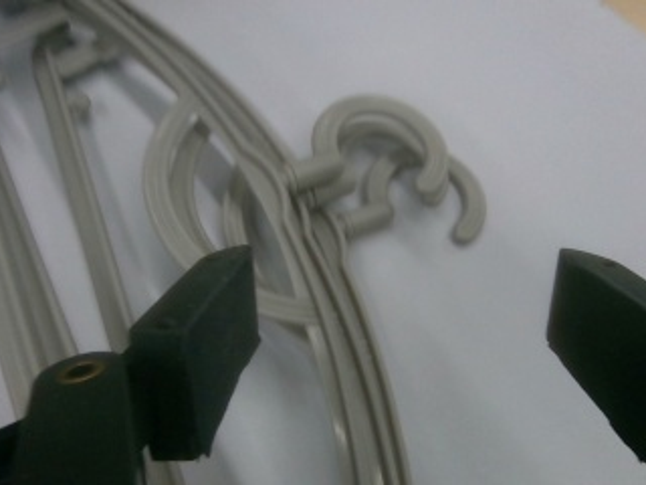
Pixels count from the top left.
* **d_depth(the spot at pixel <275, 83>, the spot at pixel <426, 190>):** 35 mm
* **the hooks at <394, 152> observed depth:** 235 mm
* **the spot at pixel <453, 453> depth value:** 178 mm
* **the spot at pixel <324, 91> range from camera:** 253 mm
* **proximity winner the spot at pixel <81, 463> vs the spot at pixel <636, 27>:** the spot at pixel <81, 463>
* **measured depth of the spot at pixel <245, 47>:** 262 mm
